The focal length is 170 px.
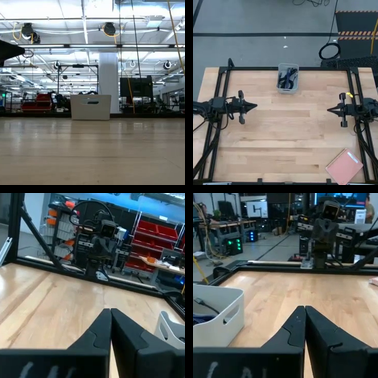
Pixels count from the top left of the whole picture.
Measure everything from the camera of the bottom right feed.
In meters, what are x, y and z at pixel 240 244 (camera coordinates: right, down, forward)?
(-1.291, -1.173, 4.805)

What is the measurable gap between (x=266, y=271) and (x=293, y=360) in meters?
0.723

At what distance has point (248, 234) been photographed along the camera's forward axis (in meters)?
5.822

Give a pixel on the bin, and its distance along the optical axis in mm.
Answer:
[210,323], 263 mm

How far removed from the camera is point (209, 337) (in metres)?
0.273

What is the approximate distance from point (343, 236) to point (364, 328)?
0.290 meters

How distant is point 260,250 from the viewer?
5.045 meters

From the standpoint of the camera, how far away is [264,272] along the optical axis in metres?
0.743

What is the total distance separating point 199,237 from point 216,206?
1.355 m

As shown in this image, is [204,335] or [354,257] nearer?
[204,335]

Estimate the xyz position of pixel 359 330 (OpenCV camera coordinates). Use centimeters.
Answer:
(16.3, 9.9, 36.0)

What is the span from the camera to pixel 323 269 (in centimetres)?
71.3

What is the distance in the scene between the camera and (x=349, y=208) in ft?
4.231

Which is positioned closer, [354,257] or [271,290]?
[271,290]

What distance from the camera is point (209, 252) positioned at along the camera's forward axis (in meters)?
4.458

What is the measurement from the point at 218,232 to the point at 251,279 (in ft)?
14.112

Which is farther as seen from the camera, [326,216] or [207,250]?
[207,250]

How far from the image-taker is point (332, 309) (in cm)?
44.2
